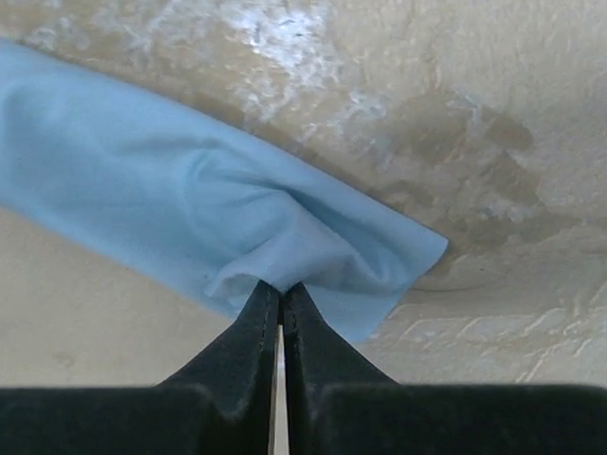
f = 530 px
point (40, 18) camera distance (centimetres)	14.6
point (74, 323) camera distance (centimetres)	18.8
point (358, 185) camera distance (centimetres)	14.3
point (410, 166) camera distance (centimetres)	13.8
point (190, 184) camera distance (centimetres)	15.0
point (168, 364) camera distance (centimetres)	18.5
